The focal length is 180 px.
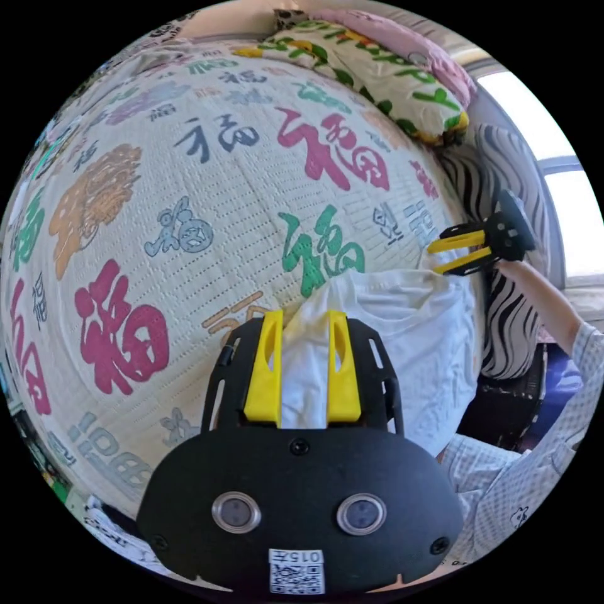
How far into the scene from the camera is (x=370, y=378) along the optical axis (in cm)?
7.4

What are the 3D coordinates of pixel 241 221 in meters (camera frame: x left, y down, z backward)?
(0.063, -0.086, -0.154)

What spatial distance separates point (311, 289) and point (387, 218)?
0.175 meters

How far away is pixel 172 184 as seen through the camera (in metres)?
0.125

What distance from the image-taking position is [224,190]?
147mm

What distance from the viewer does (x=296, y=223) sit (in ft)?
0.571

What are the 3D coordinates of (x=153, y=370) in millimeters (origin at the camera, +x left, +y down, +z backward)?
(140, 58, -121)

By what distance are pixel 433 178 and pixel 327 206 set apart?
48.1 cm

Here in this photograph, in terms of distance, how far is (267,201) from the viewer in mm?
163

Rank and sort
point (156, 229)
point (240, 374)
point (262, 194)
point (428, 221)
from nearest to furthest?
point (240, 374) < point (156, 229) < point (262, 194) < point (428, 221)

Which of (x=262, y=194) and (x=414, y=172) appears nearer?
(x=262, y=194)

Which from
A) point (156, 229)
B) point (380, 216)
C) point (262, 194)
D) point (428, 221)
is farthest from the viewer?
point (428, 221)

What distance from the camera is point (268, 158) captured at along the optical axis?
16.4 cm

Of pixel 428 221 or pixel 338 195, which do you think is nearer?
pixel 338 195

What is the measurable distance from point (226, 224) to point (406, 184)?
0.350 meters

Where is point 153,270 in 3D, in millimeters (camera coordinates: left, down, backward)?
(138, -35, -123)

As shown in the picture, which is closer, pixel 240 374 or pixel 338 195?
pixel 240 374

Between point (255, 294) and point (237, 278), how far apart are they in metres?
0.022

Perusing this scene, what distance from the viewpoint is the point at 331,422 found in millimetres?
60

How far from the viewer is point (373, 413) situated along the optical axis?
0.195 ft

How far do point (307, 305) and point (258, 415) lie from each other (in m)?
0.122

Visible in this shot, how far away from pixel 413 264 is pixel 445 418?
40.9cm

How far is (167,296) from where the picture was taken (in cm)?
12.9
